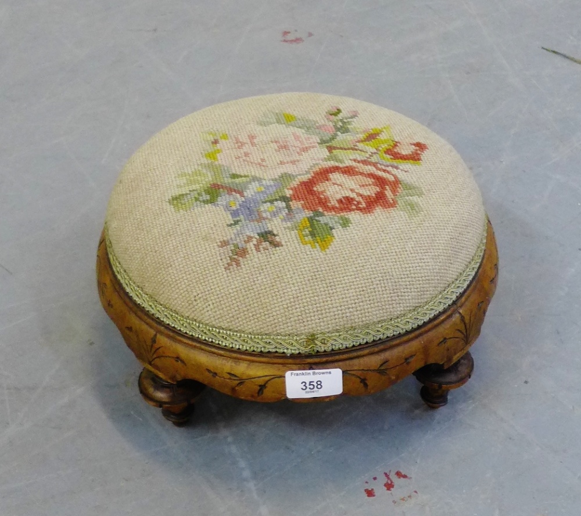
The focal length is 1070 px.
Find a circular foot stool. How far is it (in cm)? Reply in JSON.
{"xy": [297, 255], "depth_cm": 81.0}
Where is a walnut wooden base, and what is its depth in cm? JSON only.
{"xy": [268, 370], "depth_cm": 80.8}
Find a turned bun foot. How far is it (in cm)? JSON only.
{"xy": [170, 396], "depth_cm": 88.5}
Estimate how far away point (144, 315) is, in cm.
84.2
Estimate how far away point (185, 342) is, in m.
0.823
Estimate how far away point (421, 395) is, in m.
0.943
